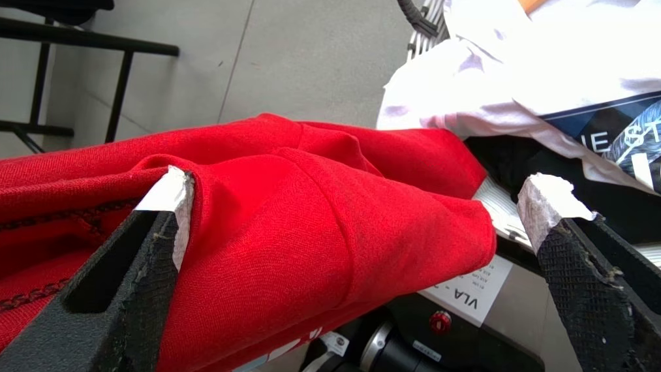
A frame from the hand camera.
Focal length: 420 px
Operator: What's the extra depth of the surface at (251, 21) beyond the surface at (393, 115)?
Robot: 52.7 centimetres.
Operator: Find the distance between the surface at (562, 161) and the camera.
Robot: 41.5 centimetres.
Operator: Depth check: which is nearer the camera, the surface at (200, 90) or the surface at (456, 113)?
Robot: The surface at (456, 113).
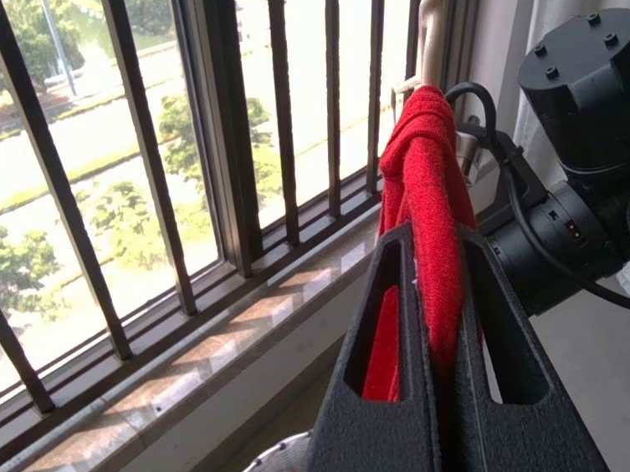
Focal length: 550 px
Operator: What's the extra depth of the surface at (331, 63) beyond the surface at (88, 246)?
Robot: 25.4 centimetres.
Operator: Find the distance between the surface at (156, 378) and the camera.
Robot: 96.6 centimetres.
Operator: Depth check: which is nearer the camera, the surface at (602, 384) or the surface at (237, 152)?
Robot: The surface at (237, 152).
